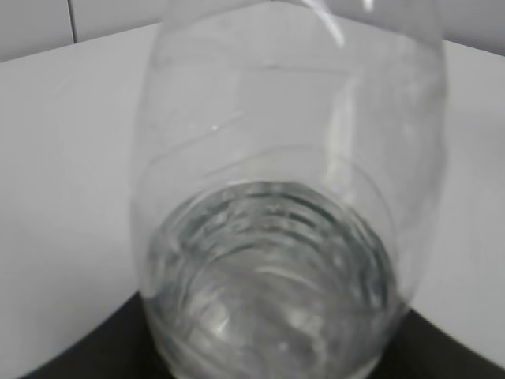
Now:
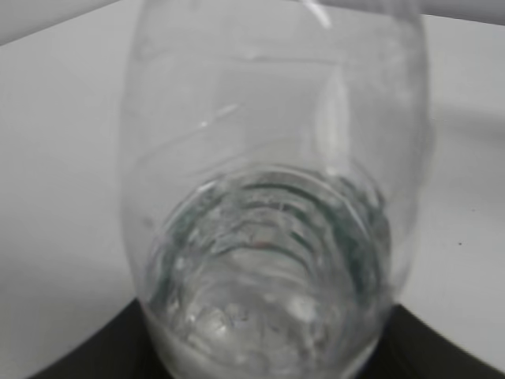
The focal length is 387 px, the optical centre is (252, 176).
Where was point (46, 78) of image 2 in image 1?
[154, 71]
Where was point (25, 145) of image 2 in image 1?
[132, 130]
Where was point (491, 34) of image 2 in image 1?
out of view
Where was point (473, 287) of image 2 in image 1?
out of view
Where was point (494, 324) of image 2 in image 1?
out of view
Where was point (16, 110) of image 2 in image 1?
[127, 96]
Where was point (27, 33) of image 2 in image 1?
[138, 26]
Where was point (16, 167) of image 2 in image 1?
[124, 149]
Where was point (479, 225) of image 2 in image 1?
out of view
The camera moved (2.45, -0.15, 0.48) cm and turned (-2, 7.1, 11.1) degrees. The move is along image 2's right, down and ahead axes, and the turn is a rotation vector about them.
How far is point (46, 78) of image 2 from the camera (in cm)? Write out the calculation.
Same point in image 1: (154, 71)
Lens distortion: small
With the camera's turn undone = (154, 71) rotated by (2, -7.1, -11.1) degrees = (79, 78)
Parallax in x = 79 − 46 = 33 px
Pixels from centre = 79 − 252 = -173 px
Depth = (focal length × move right − pixels from centre × move ahead) ÷ parallax = (387 × 2.45 − (-173) × 0.48) ÷ 33 = (948.15 − (-83.04)) ÷ 33 = 1031.19 ÷ 33 = 31.2 cm
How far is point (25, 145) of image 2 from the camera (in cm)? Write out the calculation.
Same point in image 1: (132, 130)
Lens distortion: small
With the camera's turn undone = (132, 130) rotated by (2, -7.1, -11.1) degrees = (68, 144)
Parallax in x = 68 − 25 = 43 px
Pixels from centre = 68 − 252 = -184 px
Depth = (focal length × move right − pixels from centre × move ahead) ÷ parallax = (387 × 2.45 − (-184) × 0.48) ÷ 43 = (948.15 − (-88.32)) ÷ 43 = 1036.47 ÷ 43 = 24.1 cm
